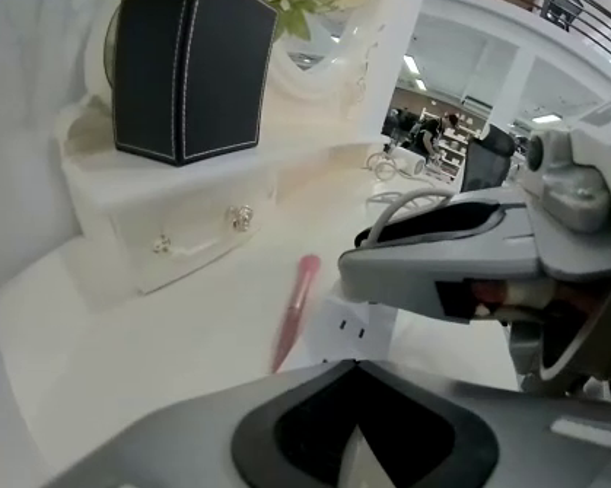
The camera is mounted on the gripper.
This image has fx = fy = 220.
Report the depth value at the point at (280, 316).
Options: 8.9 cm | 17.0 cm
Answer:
17.0 cm
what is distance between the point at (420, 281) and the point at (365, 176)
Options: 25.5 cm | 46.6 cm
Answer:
46.6 cm
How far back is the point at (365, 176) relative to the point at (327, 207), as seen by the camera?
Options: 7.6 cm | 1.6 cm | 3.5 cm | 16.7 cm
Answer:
16.7 cm
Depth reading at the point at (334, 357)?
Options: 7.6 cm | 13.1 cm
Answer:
13.1 cm
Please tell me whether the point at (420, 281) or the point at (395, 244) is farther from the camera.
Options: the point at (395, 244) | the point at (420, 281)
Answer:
the point at (395, 244)
